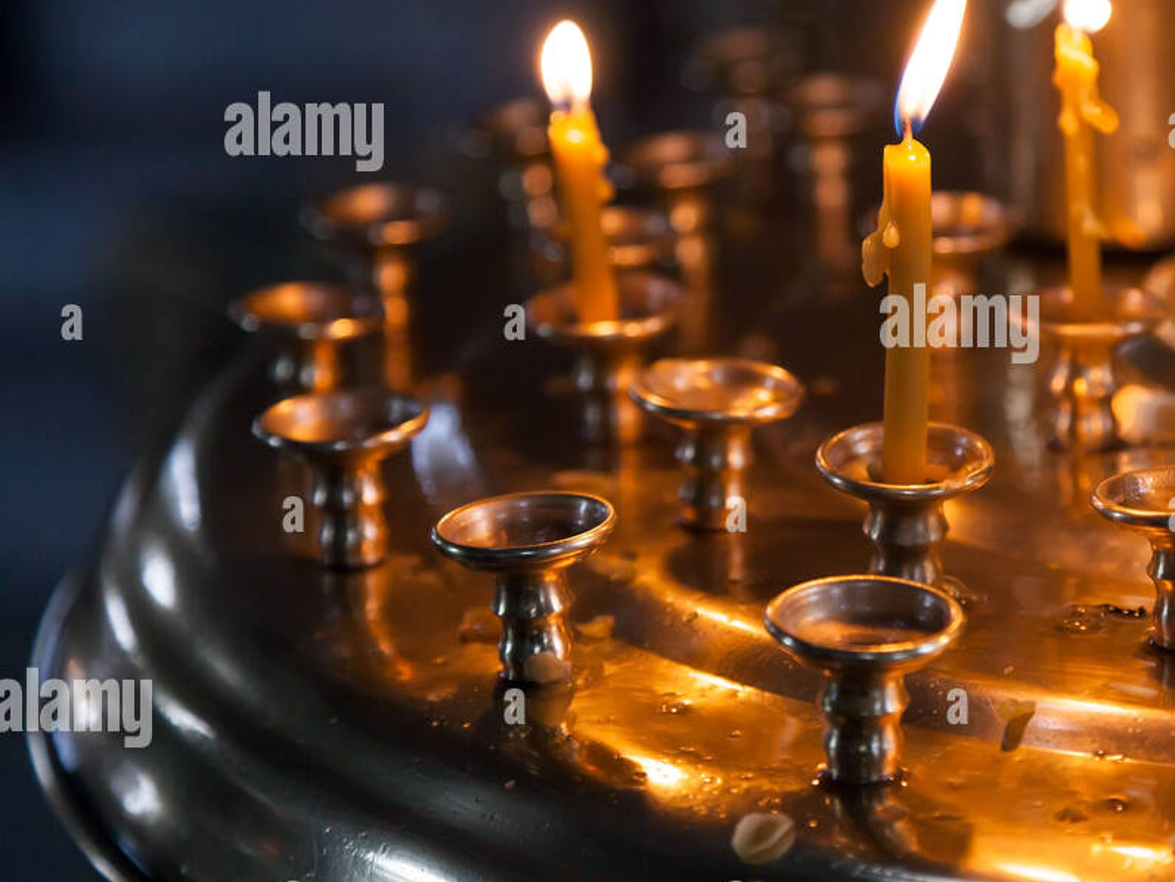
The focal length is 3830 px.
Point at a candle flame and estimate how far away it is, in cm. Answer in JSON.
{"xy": [933, 50], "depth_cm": 59.3}
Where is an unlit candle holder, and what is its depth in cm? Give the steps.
Position in the image: (864, 659)
Opposite edges: (861, 785), (865, 575)
Size in pixels = √((865 - 861)² + (785 - 575)²) = 210 px
Actual size ≈ 3.1 cm
Distance from the camera = focal length · actual size / size in pixels = 3830 · 3.1 / 210 = 56.5 cm
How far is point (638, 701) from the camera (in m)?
0.590
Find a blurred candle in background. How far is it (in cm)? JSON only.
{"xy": [1081, 132], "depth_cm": 67.4}
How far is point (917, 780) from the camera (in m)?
0.561
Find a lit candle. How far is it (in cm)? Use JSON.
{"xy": [910, 234], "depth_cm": 59.2}
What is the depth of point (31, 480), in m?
0.907
